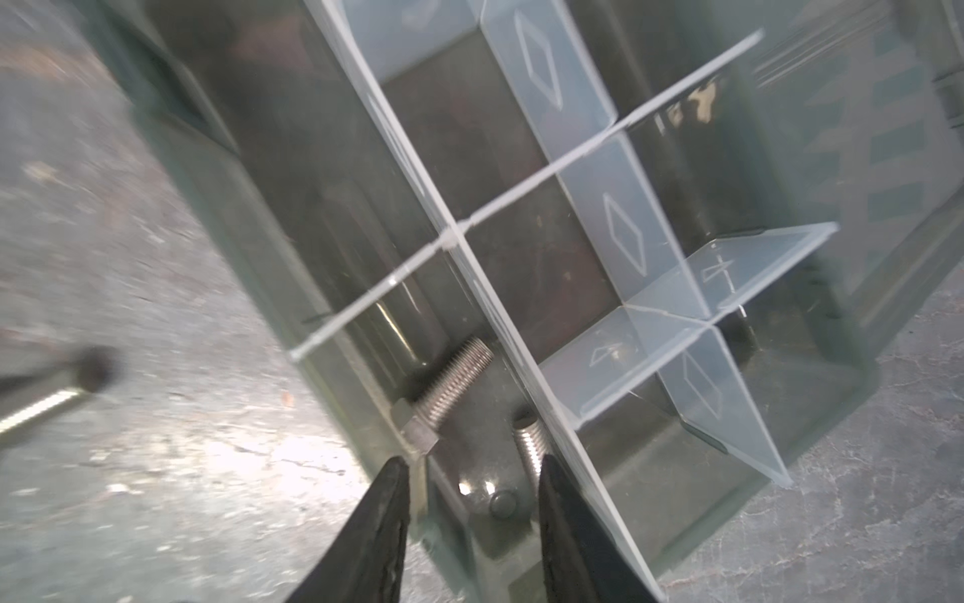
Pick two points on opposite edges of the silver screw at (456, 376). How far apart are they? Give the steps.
Physical span: about 3.9 cm
Endpoints: (423, 419), (483, 343)
Span in the image = sqrt((483 - 423)^2 + (419 - 343)^2) = 97 px
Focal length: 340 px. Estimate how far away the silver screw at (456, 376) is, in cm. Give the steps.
Distance from the camera = focal length * physical span / span in the image = 340 * 3.9 / 97 = 13.7 cm
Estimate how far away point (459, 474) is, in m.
0.164
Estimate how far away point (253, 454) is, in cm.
15.3
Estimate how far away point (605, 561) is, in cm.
6.0
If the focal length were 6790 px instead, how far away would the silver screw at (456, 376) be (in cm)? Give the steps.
Distance from the camera = focal length * physical span / span in the image = 6790 * 3.9 / 97 = 273.0 cm
